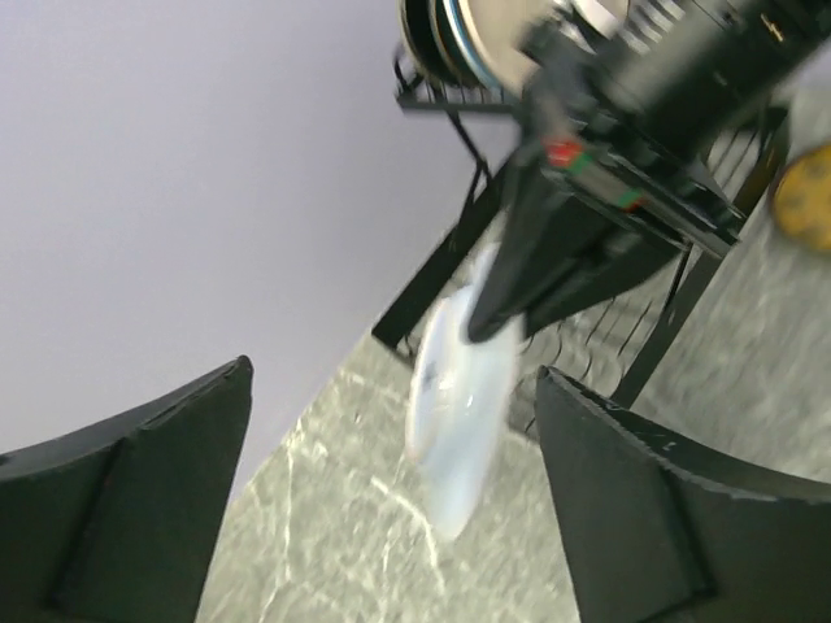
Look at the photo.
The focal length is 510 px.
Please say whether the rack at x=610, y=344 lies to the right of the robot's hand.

yes

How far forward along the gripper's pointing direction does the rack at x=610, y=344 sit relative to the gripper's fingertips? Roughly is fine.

22 cm

